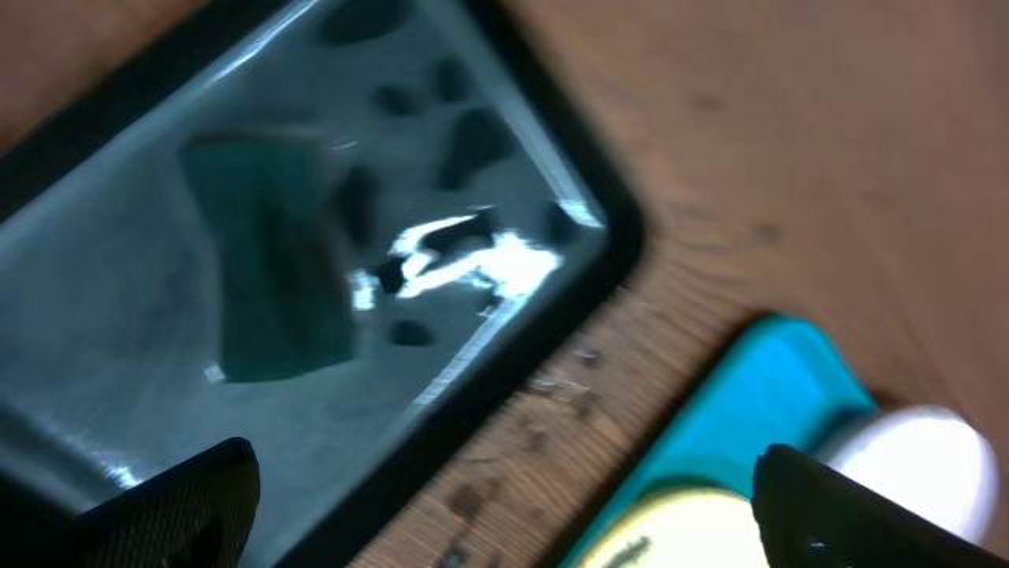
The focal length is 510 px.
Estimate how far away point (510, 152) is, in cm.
23.9
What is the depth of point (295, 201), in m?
0.211
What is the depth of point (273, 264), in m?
0.212
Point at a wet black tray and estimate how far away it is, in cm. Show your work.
Position in the image: (338, 144)
Edge pixels: (125, 68), (426, 478)
Size in the image = √((426 - 125)² + (478 - 68)²) = 509 px
Real size ≈ 20.9 cm
Distance = focal length · real size / size in the image = 510 · 20.9 / 509 = 20.9 cm
